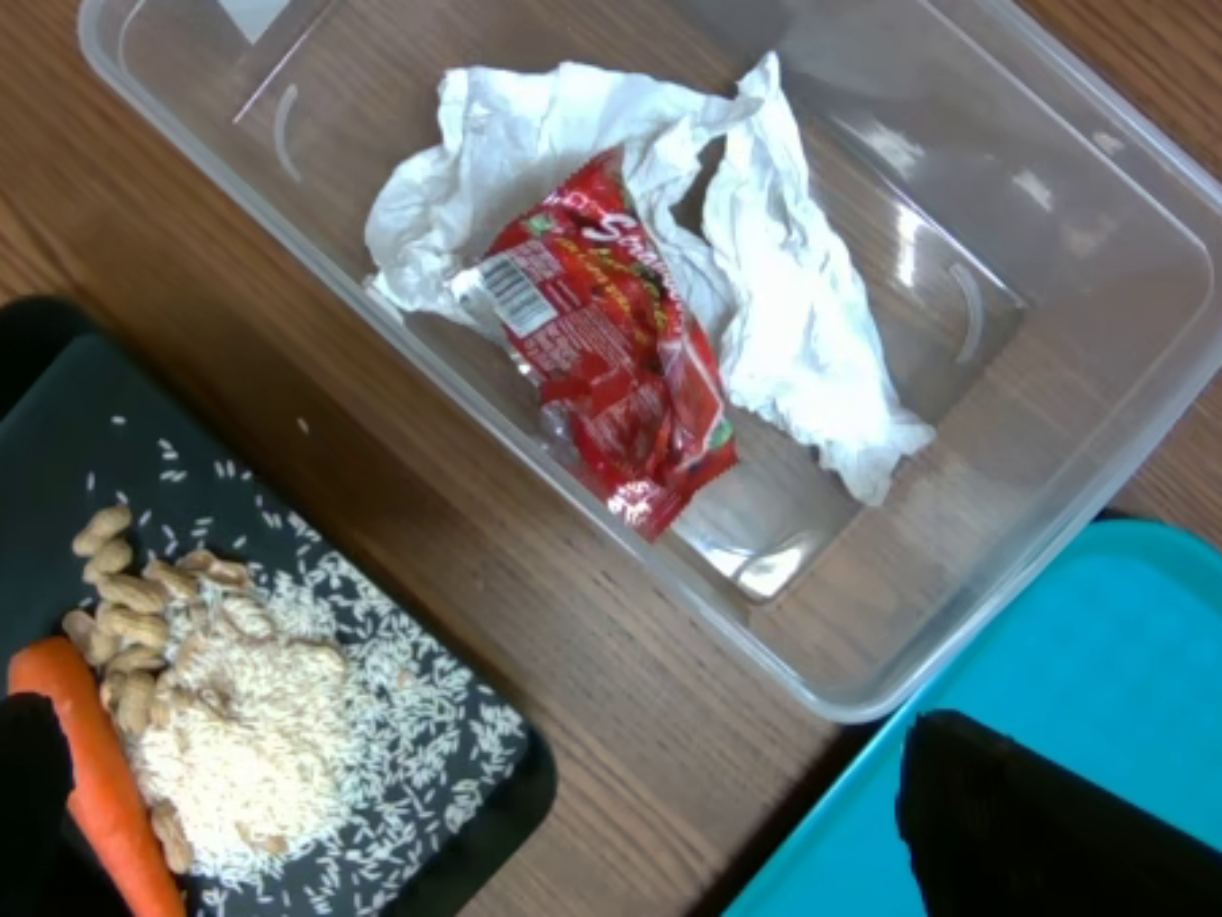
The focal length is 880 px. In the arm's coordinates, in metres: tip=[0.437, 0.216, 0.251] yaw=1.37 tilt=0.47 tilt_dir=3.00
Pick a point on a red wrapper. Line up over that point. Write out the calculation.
Red wrapper: at (577, 285)
Spot straight below the gripper: (502, 528)
Gap right in the picture ≈ 0.025 m
Gap up in the picture ≈ 0.088 m
Picture right, in the arm's axes = (cos(yaw), sin(yaw)) = (cos(1.37), sin(1.37)) = (0.199, 0.980)
Picture up, in the arm's axes = (-sin(yaw), cos(yaw)) = (-0.980, 0.199)
Move = gap right × picture right + gap up × picture up = 0.025 × (0.199, 0.980) + 0.088 × (-0.980, 0.199) = (-0.081, 0.042) m
Goal = tip + move = (0.437, 0.216) + (-0.081, 0.042) = (0.356, 0.258) m
Length of the move = √((-0.081)² + 0.042²) = 0.091 m
Lined up before moving (within 0.02 m)? 0.091 ≥ 0.02, so no
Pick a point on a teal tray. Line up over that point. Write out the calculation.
Teal tray: at (1147, 669)
Spot straight below the gripper: (502, 528)
Gap right in the picture ≈ 0.248 m
Gap up in the picture ≈ -0.050 m
Picture right, in the arm's axes = (cos(yaw), sin(yaw)) = (cos(1.37), sin(1.37)) = (0.199, 0.980)
Picture up, in the arm's axes = (-sin(yaw), cos(yaw)) = (-0.980, 0.199)
Move = gap right × picture right + gap up × picture up = 0.248 × (0.199, 0.980) + (-0.050) × (-0.980, 0.199) = (0.098, 0.233) m
Goal = tip + move = (0.437, 0.216) + (0.098, 0.233) = (0.535, 0.449) m
Length of the move = √(0.098² + 0.233²) = 0.253 m
Lined up before moving (within 0.02 m)? 0.253 ≥ 0.02, so no
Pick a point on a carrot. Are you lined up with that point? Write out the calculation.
Carrot: at (47, 669)
Spot straight below the gripper: (502, 528)
Gap right in the picture ≈ -0.172 m
Gap up in the picture ≈ -0.054 m
Picture right, in the arm's axes = (cos(yaw), sin(yaw)) = (cos(1.37), sin(1.37)) = (0.199, 0.980)
Picture up, in the arm's axes = (-sin(yaw), cos(yaw)) = (-0.980, 0.199)
Move = gap right × picture right + gap up × picture up = -0.172 × (0.199, 0.980) + (-0.054) × (-0.980, 0.199) = (0.019, -0.179) m
Goal = tip + move = (0.437, 0.216) + (0.019, -0.179) = (0.456, 0.037) m
Length of the move = √(0.019² + (-0.179)²) = 0.180 m
Lined up (within 0.02 m)? 0.180 ≥ 0.02, so no
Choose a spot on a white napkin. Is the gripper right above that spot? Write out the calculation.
White napkin: at (769, 282)
Spot straight below the gripper: (502, 528)
Gap right in the picture ≈ 0.095 m
Gap up in the picture ≈ 0.093 m
Picture right, in the arm's axes = (cos(yaw), sin(yaw)) = (cos(1.37), sin(1.37)) = (0.199, 0.980)
Picture up, in the arm's axes = (-sin(yaw), cos(yaw)) = (-0.980, 0.199)
Move = gap right × picture right + gap up × picture up = 0.095 × (0.199, 0.980) + 0.093 × (-0.980, 0.199) = (-0.072, 0.112) m
Goal = tip + move = (0.437, 0.216) + (-0.072, 0.112) = (0.365, 0.328) m
Length of the move = √((-0.072)² + 0.112²) = 0.133 m
Lined up (within 0.02 m)? 0.133 ≥ 0.02, so no
